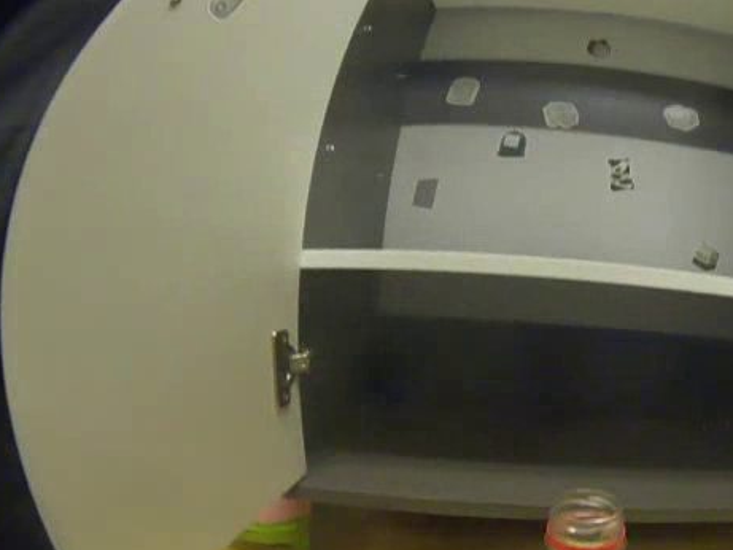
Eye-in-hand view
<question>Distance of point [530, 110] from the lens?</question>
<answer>Approximately 626 millimetres.</answer>
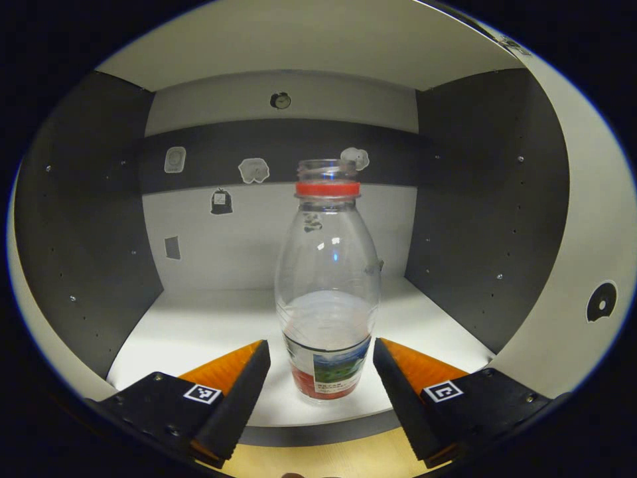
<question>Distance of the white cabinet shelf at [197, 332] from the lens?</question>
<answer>Approximately 237 millimetres.</answer>
